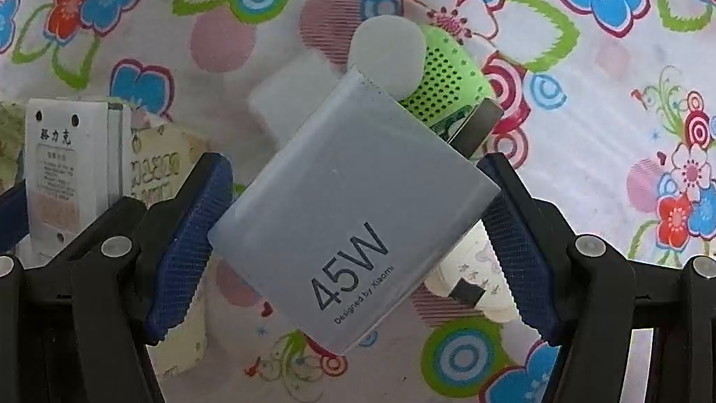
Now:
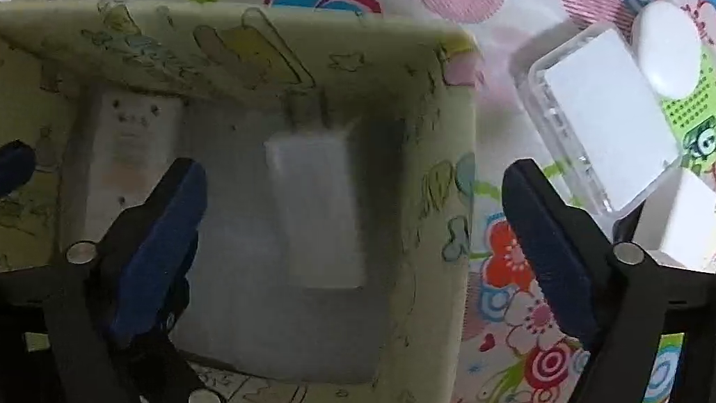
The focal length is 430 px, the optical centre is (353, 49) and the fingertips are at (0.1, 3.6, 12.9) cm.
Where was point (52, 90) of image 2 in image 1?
out of view
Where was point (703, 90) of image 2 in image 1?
[453, 83]
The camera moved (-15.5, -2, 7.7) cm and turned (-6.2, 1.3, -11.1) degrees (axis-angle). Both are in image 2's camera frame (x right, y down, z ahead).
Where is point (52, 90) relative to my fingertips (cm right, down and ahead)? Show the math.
Match in image 1: out of view, so can't triangulate
Depth ≈ 17.2 cm
Right of the camera ≈ -14.7 cm
Down from the camera ≈ 2.0 cm
Offset = (right, down, depth) - fingertips = (-14.7, 2.0, 17.2) - (0.1, 3.6, 12.9) = (-14.8, -1.6, 4.3) cm
Between the fingers? no
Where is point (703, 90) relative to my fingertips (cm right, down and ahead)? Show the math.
Match in image 1: (453, 83)
Lens distortion: too large to triangulate
Depth ≈ 19.2 cm
Right of the camera ≈ 20.9 cm
Down from the camera ≈ 2.4 cm
Offset = (right, down, depth) - fingertips = (20.9, 2.4, 19.2) - (0.1, 3.6, 12.9) = (20.8, -1.2, 6.3) cm
Between the fingers? no
